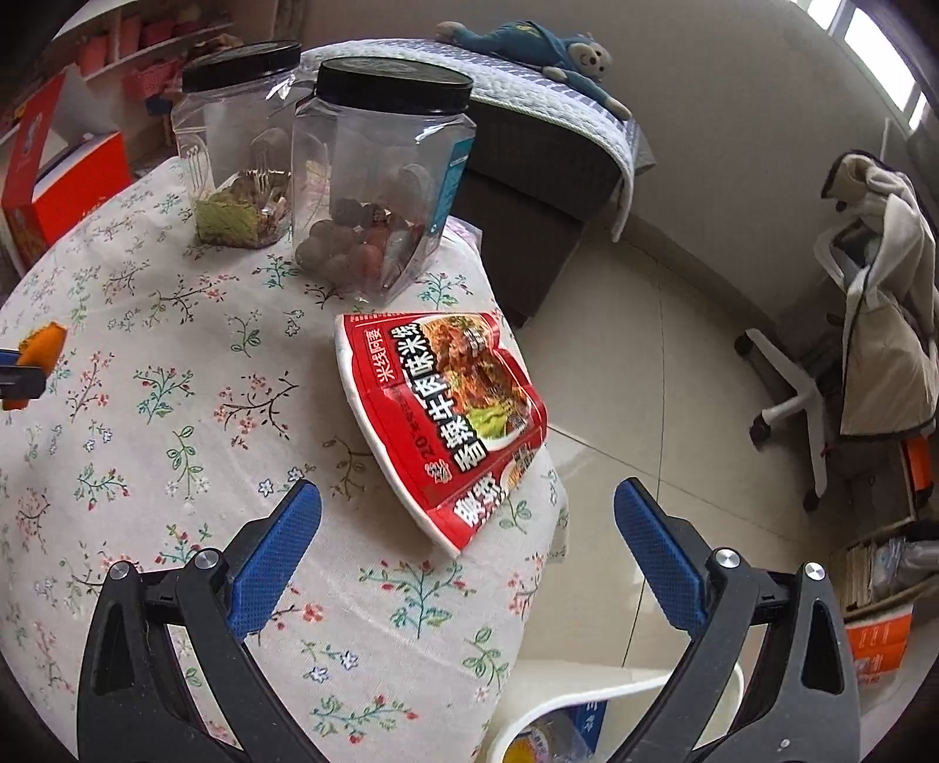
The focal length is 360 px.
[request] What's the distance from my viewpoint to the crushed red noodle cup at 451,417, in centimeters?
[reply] about 16.9 centimeters
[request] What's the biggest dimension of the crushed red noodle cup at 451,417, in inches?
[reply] about 4.7 inches
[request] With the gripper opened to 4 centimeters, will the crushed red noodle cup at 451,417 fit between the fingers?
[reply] no
